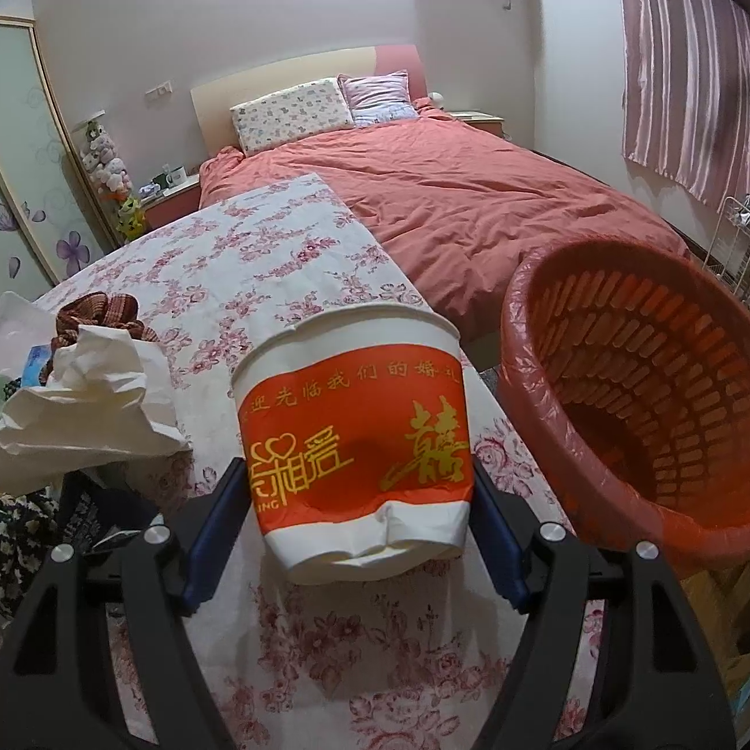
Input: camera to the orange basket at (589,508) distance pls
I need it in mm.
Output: The camera is 131 mm from the orange basket at (589,508).
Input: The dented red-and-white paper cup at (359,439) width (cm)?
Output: 6.9 cm wide.
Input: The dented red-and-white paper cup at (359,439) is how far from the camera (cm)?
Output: Maybe 10.1 cm.
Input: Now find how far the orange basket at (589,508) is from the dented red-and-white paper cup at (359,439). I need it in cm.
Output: Best guess: 12.1 cm.
